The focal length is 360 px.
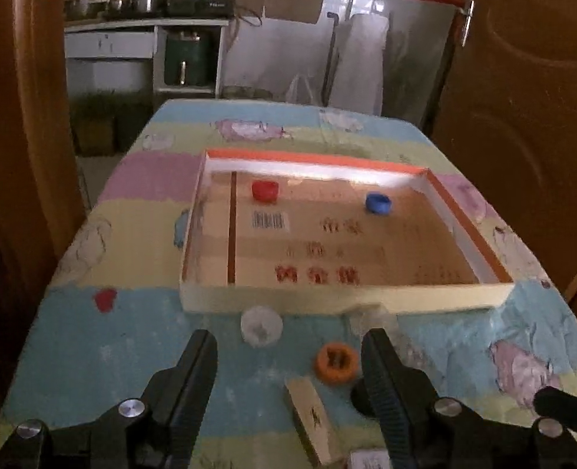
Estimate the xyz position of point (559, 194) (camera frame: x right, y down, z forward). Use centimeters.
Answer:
(56.9, -8.9, 60.0)

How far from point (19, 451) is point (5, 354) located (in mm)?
224

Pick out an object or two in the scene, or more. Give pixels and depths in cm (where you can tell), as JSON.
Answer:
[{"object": "wooden block", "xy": [313, 422], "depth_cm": 19.4}, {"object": "pastel cartoon cloth", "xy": [131, 327], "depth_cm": 24.2}, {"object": "red cap", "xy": [264, 190], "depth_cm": 39.1}, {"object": "orange ring cap", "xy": [338, 363]}, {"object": "kitchen counter", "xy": [145, 23], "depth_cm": 136.8}, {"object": "white cap", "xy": [261, 327], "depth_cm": 25.4}]

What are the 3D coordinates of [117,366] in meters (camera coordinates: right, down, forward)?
(-0.117, 0.089, 0.215)

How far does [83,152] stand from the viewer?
1743 mm

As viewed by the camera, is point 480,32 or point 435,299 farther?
point 480,32

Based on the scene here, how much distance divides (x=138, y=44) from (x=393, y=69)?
4.186 ft

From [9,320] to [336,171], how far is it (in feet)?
1.31

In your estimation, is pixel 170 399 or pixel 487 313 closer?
pixel 170 399

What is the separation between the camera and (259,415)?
0.21 meters

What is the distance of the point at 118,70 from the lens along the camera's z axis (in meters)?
1.72

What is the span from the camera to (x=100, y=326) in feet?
0.78

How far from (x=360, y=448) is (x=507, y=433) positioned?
156 mm

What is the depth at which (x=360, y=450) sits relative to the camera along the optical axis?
0.18m

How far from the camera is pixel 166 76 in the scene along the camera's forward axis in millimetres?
1650

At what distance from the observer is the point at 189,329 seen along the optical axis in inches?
9.88

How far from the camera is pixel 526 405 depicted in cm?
22.2

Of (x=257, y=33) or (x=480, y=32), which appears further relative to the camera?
(x=257, y=33)
